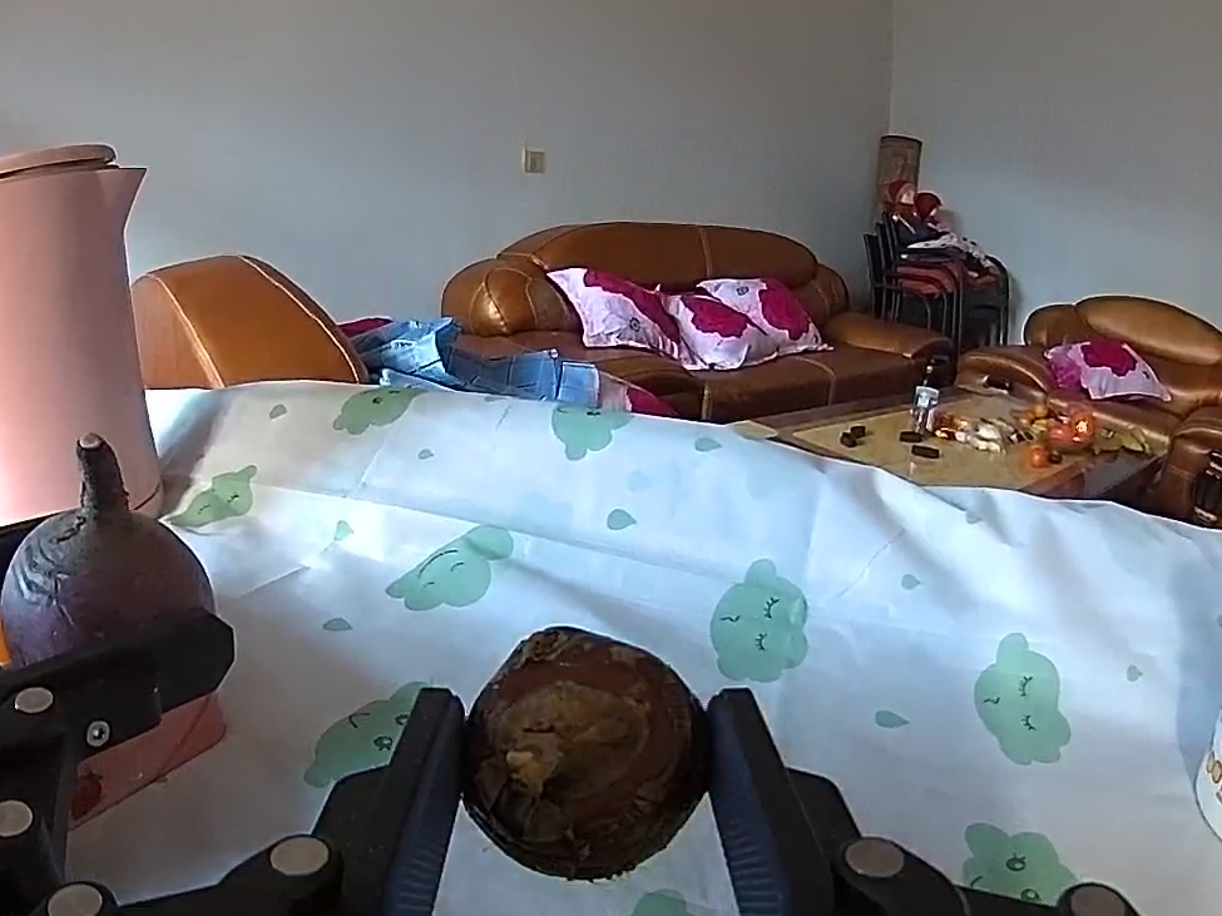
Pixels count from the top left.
The brown round fruit located at (587, 747) is approximately 0.036 m in width.
The estimated depth of the brown round fruit located at (587, 747) from the camera is 0.106 m.
From the look of it, the pink kettle located at (30, 295) is 0.317 m from the camera.
